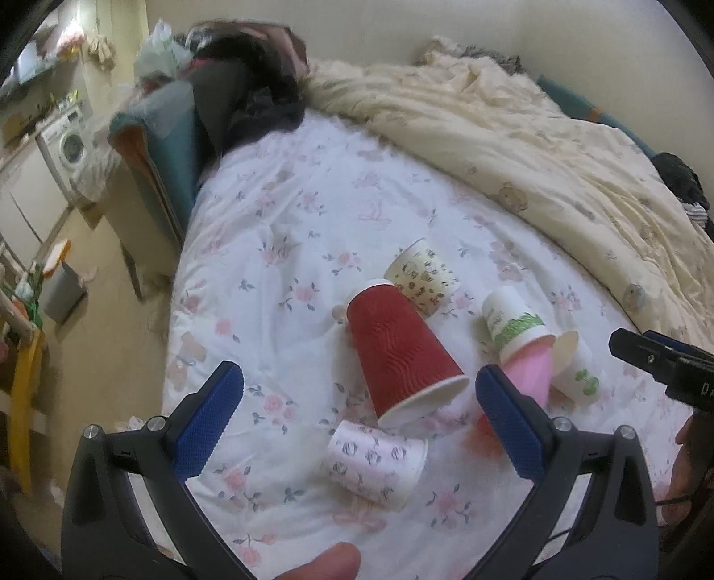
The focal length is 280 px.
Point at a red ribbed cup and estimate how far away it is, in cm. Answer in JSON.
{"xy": [413, 377], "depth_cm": 19.3}
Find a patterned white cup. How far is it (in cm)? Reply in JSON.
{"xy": [380, 466], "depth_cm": 16.6}
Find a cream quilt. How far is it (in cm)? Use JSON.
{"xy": [576, 180], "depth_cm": 42.3}
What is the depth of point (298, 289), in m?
0.321
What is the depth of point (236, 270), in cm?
32.2
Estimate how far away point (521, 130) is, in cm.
56.7
